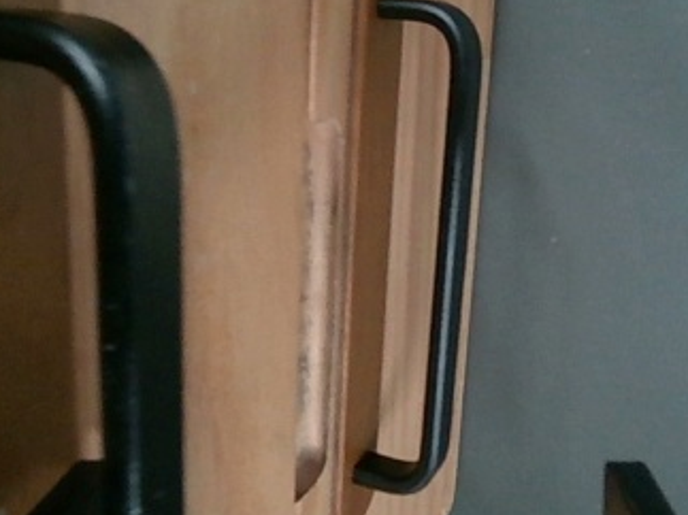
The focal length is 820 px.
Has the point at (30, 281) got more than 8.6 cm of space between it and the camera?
Yes.
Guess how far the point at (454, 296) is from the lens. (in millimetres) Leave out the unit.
277
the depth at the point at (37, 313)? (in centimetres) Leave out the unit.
14.9
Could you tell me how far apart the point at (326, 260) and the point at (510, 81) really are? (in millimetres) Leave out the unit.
157
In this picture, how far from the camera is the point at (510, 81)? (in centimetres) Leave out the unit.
37.1
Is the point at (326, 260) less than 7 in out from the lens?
No.
